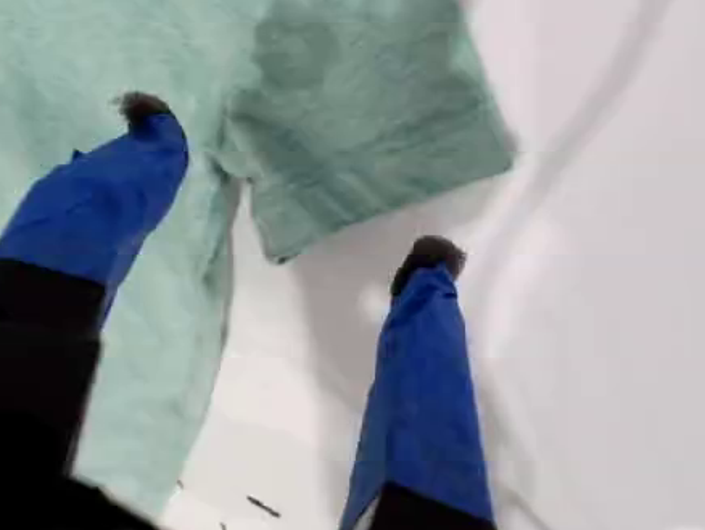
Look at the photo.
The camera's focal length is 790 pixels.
dist the spot at pixel (379,260) to the spot at pixel (691,68)? (Unit: cm) No need to be exact.
Approx. 12 centimeters.
Which is more close to camera, the spot at pixel (691,68) or the spot at pixel (602,517)?
The spot at pixel (691,68).
Distance from camera: which is greater, the spot at pixel (303,416) or the spot at pixel (567,377)?
The spot at pixel (303,416).
